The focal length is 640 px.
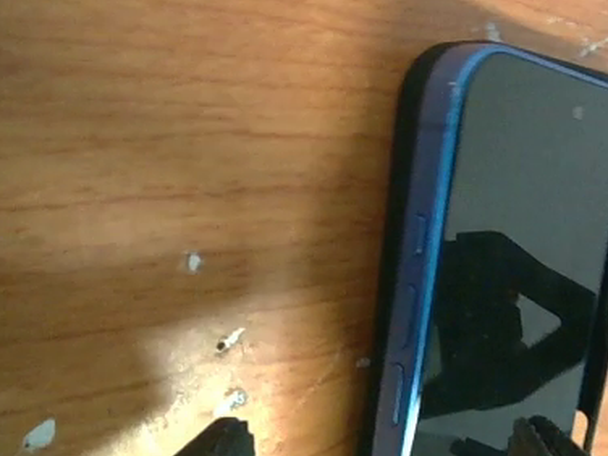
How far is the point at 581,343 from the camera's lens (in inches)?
5.86

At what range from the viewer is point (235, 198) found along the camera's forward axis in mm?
106

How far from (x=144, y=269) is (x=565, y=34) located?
111 millimetres

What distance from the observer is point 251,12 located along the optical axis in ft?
0.333

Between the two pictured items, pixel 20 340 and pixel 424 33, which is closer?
pixel 20 340

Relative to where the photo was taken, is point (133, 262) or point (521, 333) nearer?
point (133, 262)

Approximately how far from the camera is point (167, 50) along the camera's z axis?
96 millimetres

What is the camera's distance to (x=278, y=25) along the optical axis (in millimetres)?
105

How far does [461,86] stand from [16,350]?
3.18 inches

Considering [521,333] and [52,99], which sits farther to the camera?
[521,333]

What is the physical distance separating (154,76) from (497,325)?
8.2cm

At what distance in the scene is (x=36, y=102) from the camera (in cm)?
8.8

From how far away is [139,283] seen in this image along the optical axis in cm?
10.0

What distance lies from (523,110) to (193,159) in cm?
6.3

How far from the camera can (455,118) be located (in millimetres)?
109

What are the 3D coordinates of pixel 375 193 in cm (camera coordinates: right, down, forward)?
(1.4, -0.7, 12.3)

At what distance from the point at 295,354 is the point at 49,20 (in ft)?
0.224

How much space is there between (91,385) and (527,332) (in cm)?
8.9

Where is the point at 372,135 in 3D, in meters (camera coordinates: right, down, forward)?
(0.013, -0.018, 0.119)

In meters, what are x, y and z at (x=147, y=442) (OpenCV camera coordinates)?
(-0.025, 0.035, 0.106)

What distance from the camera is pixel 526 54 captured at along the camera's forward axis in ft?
0.380

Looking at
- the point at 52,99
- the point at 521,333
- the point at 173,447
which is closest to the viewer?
the point at 52,99

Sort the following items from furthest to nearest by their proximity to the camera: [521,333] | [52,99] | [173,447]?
1. [521,333]
2. [173,447]
3. [52,99]
